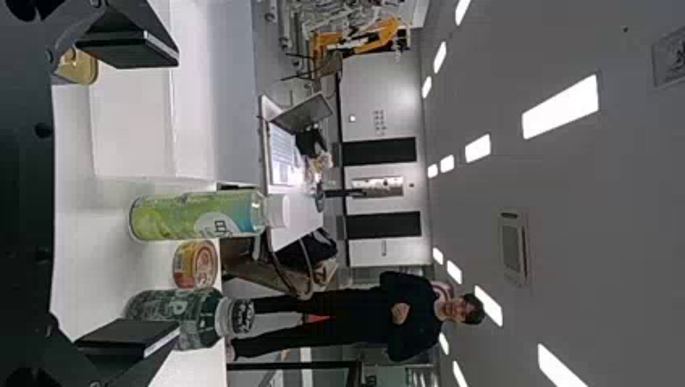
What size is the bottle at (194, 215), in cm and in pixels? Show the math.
True size ≈ 18.0 cm
Edge pixels: (129, 219), (287, 210)
Size in the image = sqrt((287 - 129)^2 + (219 - 210)^2) = 158 px
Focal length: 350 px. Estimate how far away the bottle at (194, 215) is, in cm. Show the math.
Distance = focal length * true size / size in the image = 350 * 18.0 / 158 = 39.9 cm
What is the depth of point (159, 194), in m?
0.46
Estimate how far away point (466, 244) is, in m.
6.33
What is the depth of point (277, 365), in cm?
191.9
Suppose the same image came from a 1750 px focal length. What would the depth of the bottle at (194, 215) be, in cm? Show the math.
Distance = focal length * true size / size in the image = 1750 * 18.0 / 158 = 199.4 cm
